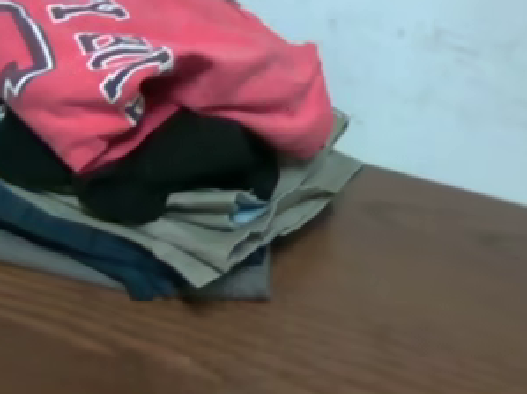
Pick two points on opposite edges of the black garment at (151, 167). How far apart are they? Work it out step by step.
True size: about 12.3 cm
Opposite edges: (76, 183), (266, 145)
Size in the image = sqrt((266 - 76)^2 + (183 - 145)^2) = 194 px
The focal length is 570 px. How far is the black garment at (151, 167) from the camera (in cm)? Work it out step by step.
Distance = focal length * true size / size in the image = 570 * 12.3 / 194 = 36.1 cm
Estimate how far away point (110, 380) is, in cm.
30.3
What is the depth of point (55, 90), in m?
0.303
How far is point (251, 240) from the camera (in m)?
0.363
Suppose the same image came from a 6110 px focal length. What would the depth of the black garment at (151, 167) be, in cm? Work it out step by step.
Distance = focal length * true size / size in the image = 6110 * 12.3 / 194 = 387.4 cm
